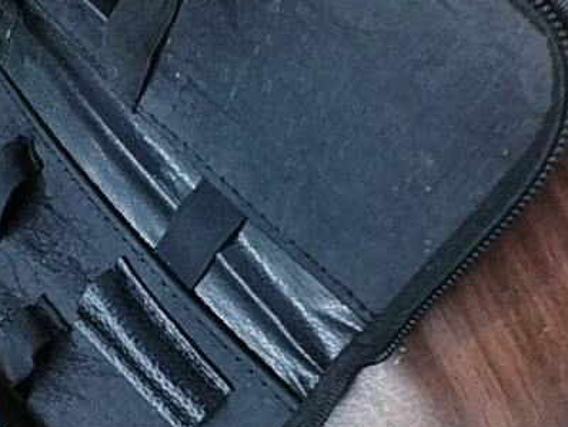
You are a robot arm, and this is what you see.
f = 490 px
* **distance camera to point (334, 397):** 12 cm.
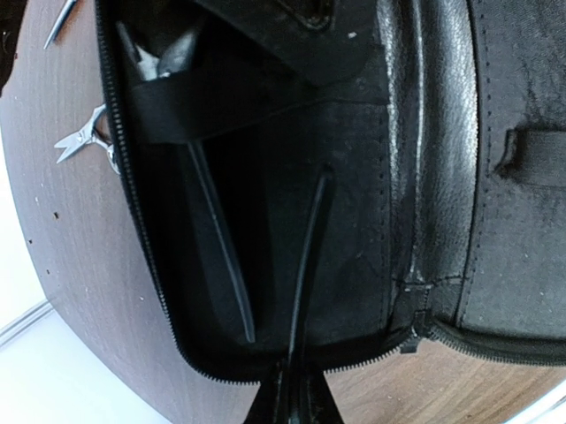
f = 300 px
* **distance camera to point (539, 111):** 7 cm.
